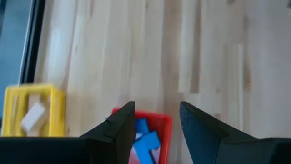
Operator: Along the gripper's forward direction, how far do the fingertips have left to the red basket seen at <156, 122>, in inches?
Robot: 6.9 in
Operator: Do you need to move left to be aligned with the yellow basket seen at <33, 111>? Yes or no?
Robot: yes
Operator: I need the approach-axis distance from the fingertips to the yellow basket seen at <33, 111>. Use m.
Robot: 0.178 m
